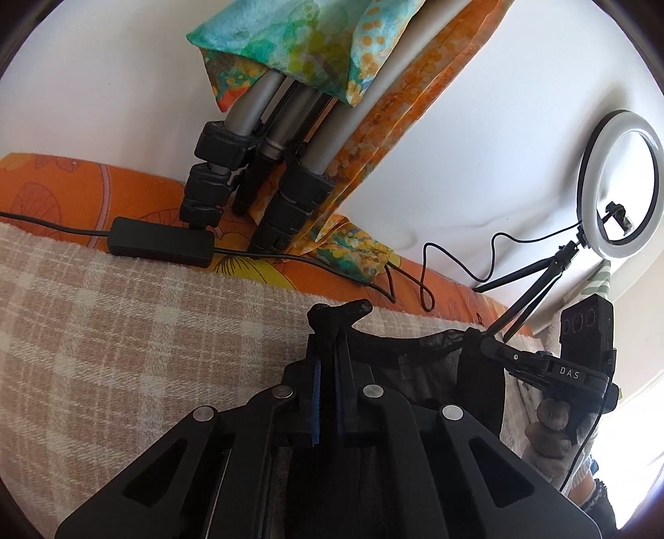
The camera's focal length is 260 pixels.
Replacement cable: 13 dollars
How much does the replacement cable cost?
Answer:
13 dollars
The point at [196, 112]: more than 0.05 meters from the lens or not?
Answer:
Yes
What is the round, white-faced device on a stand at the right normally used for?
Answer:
Lighting photos or videos
what depth is the point at [403, 194] at
Answer:
0.197 meters
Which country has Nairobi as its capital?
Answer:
Nairobi is the capital of Kenya.
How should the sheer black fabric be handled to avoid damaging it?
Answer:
Grip it gently and avoid snagging it
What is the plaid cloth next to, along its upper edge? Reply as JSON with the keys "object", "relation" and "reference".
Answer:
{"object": "plaid cloth", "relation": "next to", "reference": "orange patterned fabric"}
